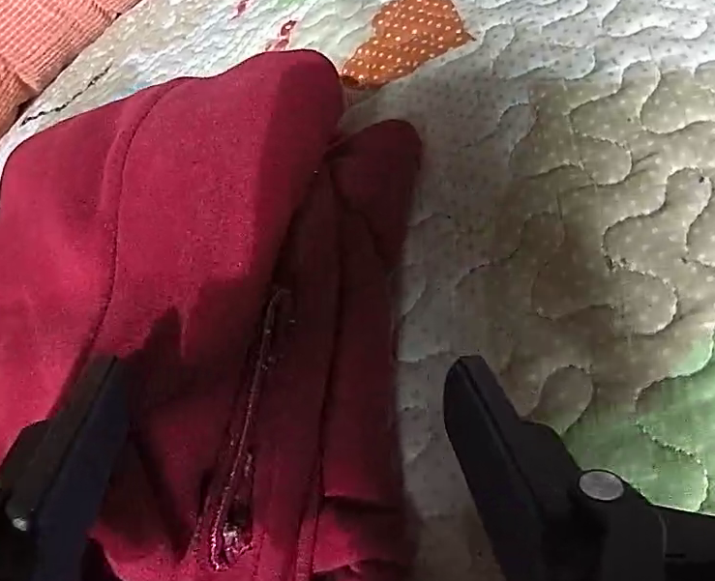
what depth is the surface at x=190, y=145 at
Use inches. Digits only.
6.7

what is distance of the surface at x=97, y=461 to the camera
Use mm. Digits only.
94

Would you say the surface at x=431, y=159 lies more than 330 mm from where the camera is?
no

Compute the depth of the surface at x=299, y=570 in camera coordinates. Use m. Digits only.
0.131

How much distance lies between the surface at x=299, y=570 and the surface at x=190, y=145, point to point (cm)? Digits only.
12.3

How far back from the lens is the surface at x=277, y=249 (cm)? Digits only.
15.7

